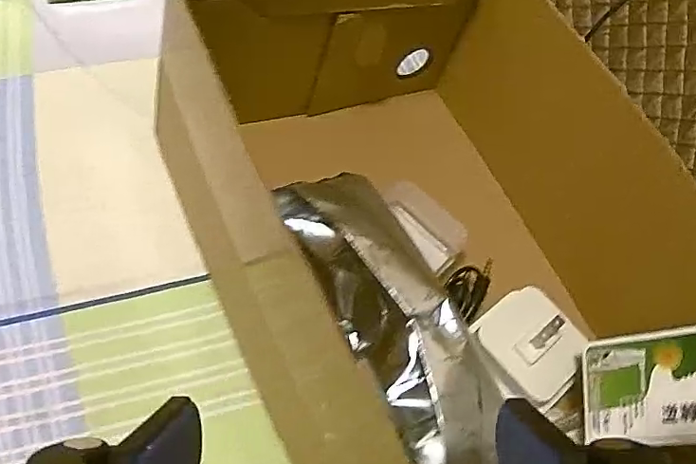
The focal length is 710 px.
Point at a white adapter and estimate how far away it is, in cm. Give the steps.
Position in the image: (531, 344)
Edge pixels: (492, 306), (569, 387)
Size in the image = √((569 - 492)² + (387 - 306)²) = 112 px
Actual size ≈ 6.2 cm
Depth = focal length × actual size / size in the image = 710 × 6.2 / 112 = 39.3 cm
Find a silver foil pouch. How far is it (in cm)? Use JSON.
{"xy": [386, 278], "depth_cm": 30.4}
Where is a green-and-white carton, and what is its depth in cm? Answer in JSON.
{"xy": [680, 383], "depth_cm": 30.4}
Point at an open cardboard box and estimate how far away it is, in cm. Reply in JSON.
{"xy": [214, 164], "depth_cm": 31.4}
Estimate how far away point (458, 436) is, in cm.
28.9
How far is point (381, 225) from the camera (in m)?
0.329
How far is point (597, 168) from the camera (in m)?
0.391
